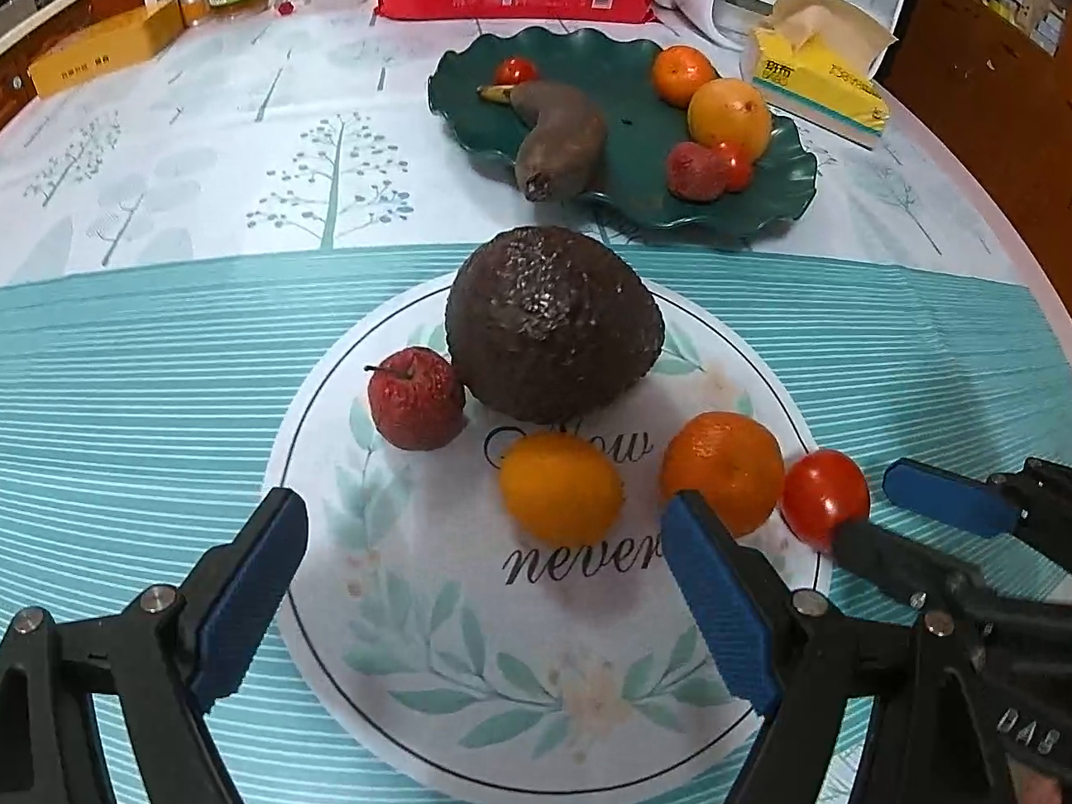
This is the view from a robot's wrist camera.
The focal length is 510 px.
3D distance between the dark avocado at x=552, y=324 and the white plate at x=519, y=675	10.1 cm.
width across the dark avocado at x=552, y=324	6.0 cm.
